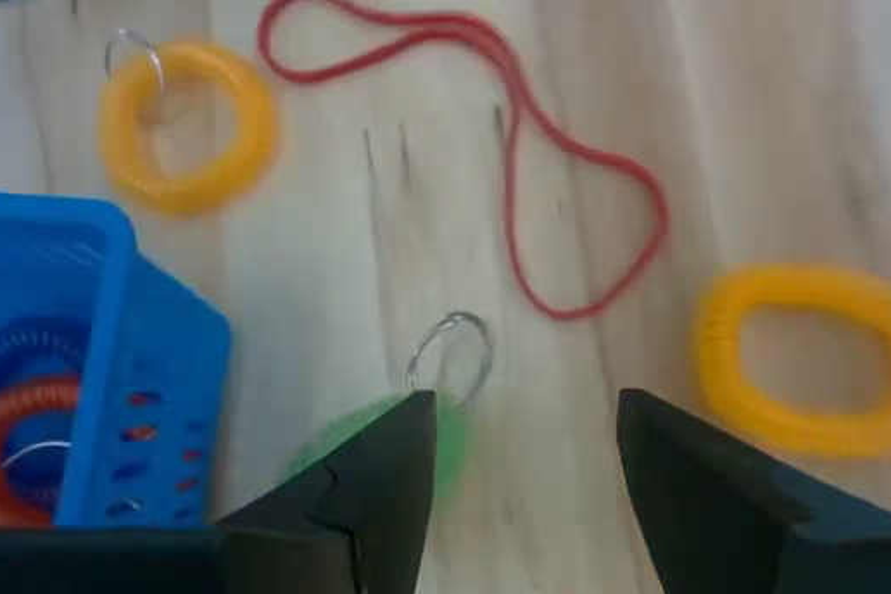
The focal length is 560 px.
(1) How far must the arm move sideways so the gripper is aligned with the blue basket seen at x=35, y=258? A rough figure will do. Tell me briefly.
Solution: Approximately 107 millimetres left.
(2) The blue basket — how far ahead of the fingertips along the approach axis? A rough figure will do. Tell me briefly.
Solution: It's 21 millimetres.
(3) Along the gripper frame's vertical axis, how far is the blue basket from where the gripper points? A rough figure will do. Tell me briefly.
Solution: Move 26 millimetres up.
